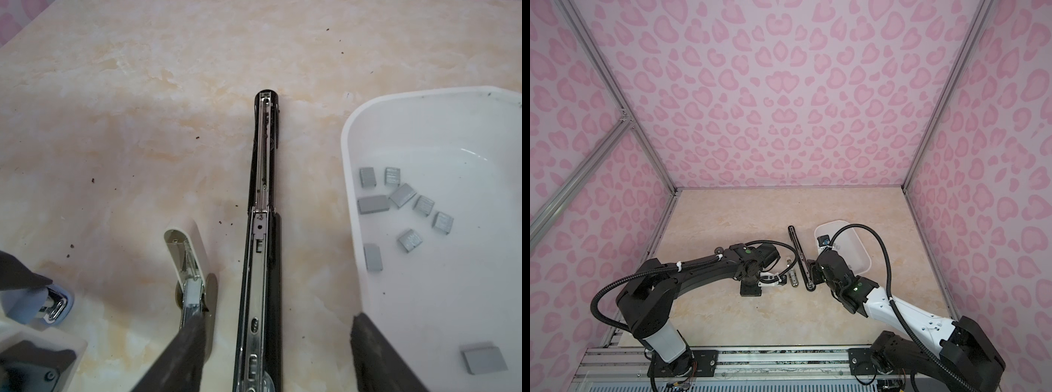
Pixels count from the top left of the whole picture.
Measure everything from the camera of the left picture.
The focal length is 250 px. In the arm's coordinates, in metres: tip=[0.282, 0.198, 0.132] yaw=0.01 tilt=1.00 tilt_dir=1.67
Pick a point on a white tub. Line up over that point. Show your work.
White tub: pixel (349, 177)
Where the gripper would land: (295, 333)
Gap right in the picture ≈ 0.048 m
Gap up in the picture ≈ 0.093 m
Picture right, in the arm's axes = (cos(yaw), sin(yaw)) = (cos(0.01), sin(0.01)) = (1.000, 0.010)
Picture up, in the arm's axes = (-sin(yaw), cos(yaw)) = (-0.010, 1.000)
Move = gap right × picture right + gap up × picture up = 0.048 × (1.000, 0.010) + 0.093 × (-0.010, 1.000) = (0.047, 0.093) m
Target = tip + move = (0.282, 0.198) + (0.047, 0.093) = (0.329, 0.291) m
Distance to move = √(0.047² + 0.093²) = 0.104 m
Already lined up (within 0.02 m)? 0.104 ≥ 0.02, so no
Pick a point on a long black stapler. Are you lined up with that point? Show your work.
Long black stapler: pixel (261, 177)
Where the gripper would land: (295, 333)
Gap right in the picture ≈ -0.026 m
Gap up in the picture ≈ 0.123 m
Picture right, in the arm's axes = (cos(yaw), sin(yaw)) = (cos(0.01), sin(0.01)) = (1.000, 0.010)
Picture up, in the arm's axes = (-sin(yaw), cos(yaw)) = (-0.010, 1.000)
Move = gap right × picture right + gap up × picture up = -0.026 × (1.000, 0.010) + 0.123 × (-0.010, 1.000) = (-0.027, 0.123) m
Target = tip + move = (0.282, 0.198) + (-0.027, 0.123) = (0.255, 0.321) m
Distance to move = √((-0.027)² + 0.123²) = 0.126 m
Lined up (within 0.02 m)? 0.126 ≥ 0.02, so no
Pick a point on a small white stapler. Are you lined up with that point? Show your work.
Small white stapler: pixel (191, 247)
Where the gripper would land: (295, 333)
Gap right in the picture ≈ -0.071 m
Gap up in the picture ≈ 0.053 m
Picture right, in the arm's axes = (cos(yaw), sin(yaw)) = (cos(0.01), sin(0.01)) = (1.000, 0.010)
Picture up, in the arm's axes = (-sin(yaw), cos(yaw)) = (-0.010, 1.000)
Move = gap right × picture right + gap up × picture up = -0.071 × (1.000, 0.010) + 0.053 × (-0.010, 1.000) = (-0.072, 0.052) m
Target = tip + move = (0.282, 0.198) + (-0.072, 0.052) = (0.210, 0.250) m
Distance to move = √((-0.072)² + 0.052²) = 0.089 m
Lined up (within 0.02 m)? 0.089 ≥ 0.02, so no
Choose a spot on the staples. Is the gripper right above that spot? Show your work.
Staples: pixel (402, 194)
Where the gripper would land: (295, 333)
Gap right in the picture ≈ 0.107 m
Gap up in the picture ≈ 0.107 m
Picture right, in the arm's axes = (cos(yaw), sin(yaw)) = (cos(0.01), sin(0.01)) = (1.000, 0.010)
Picture up, in the arm's axes = (-sin(yaw), cos(yaw)) = (-0.010, 1.000)
Move = gap right × picture right + gap up × picture up = 0.107 × (1.000, 0.010) + 0.107 × (-0.010, 1.000) = (0.106, 0.108) m
Target = tip + move = (0.282, 0.198) + (0.106, 0.108) = (0.388, 0.306) m
Distance to move = √(0.106² + 0.108²) = 0.151 m
Lined up (within 0.02 m)? 0.151 ≥ 0.02, so no
